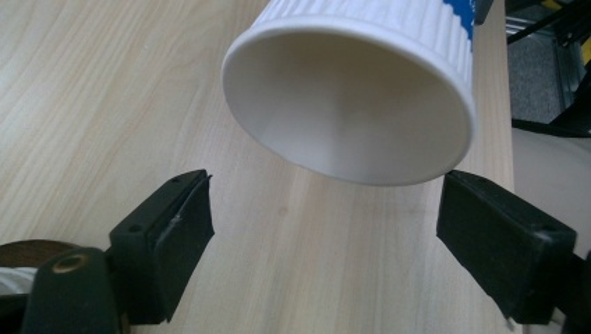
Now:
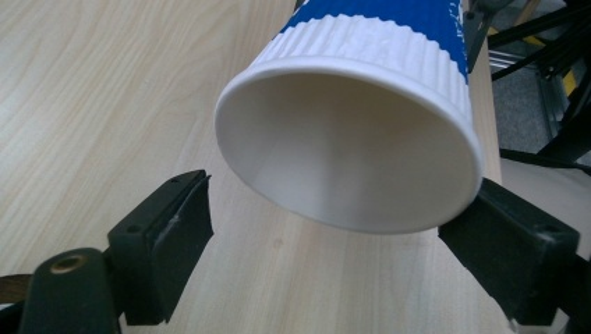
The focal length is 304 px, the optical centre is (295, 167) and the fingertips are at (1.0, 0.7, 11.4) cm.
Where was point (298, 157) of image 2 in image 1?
[303, 119]
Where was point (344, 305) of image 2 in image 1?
[349, 271]
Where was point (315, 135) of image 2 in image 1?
[321, 96]
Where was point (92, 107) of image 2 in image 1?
[92, 74]
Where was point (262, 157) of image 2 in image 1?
[270, 116]
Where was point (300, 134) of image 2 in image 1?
[305, 94]
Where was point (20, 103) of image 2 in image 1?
[19, 70]
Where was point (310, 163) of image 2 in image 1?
[316, 122]
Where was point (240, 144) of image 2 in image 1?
[248, 102]
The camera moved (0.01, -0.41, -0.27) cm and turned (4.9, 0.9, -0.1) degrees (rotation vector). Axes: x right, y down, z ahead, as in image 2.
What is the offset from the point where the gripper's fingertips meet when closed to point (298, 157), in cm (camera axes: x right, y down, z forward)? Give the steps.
Match in image 1: (303, 119)
Lens distortion: small
Without the rotation = (303, 119) rotated by (-4.9, -0.9, 0.1) degrees = (298, 145)
Parallax in y = 145 − 157 = -12 px
Pixels from centre = 145 − 167 = -22 px
Depth = (focal length × move down − pixels from centre × move ahead) ÷ parallax = (304 × (-0.41) − (-22) × (-0.27)) ÷ (-12) = (-124.64 − 5.94) ÷ (-12) = -130.58 ÷ (-12) = 10.9 cm
Right of the camera = (x − centre x) × depth ÷ focal length = (298 − 295) × 10.9 ÷ 304 = 0.1 cm
Down from the camera = (y − centre y) × depth ÷ focal length = (157 − 167) × 10.9 ÷ 304 = -0.4 cm
Offset = (right, down, depth) − fingertips = (0.1, -0.4, 10.9) − (1.0, 0.7, 11.4) = (-0.9, -1.1, -0.5) cm
If I closed now, would that point be between the fingertips? maybe
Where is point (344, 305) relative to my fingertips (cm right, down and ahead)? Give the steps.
Match in image 1: (349, 271)
Lens distortion: small
Without the rotation = (349, 271) rotated by (-4.9, -0.9, 0.1) degrees = (346, 301)
Parallax in y = 301 − 305 = -4 px, too small to triangulate
Depth by eye ≈ 17.7 cm
Right of the camera = (x − centre x) × depth ÷ focal length = (344 − 295) × 17.7 ÷ 304 = 2.9 cm
Down from the camera = (y − centre y) × depth ÷ focal length = (305 − 167) × 17.7 ÷ 304 = 8.0 cm
Offset = (right, down, depth) − fingertips = (2.9, 8.0, 17.7) − (1.0, 0.7, 11.4) = (1.9, 7.3, 6.3) cm
If I closed now, would that point be between the fingertips? no
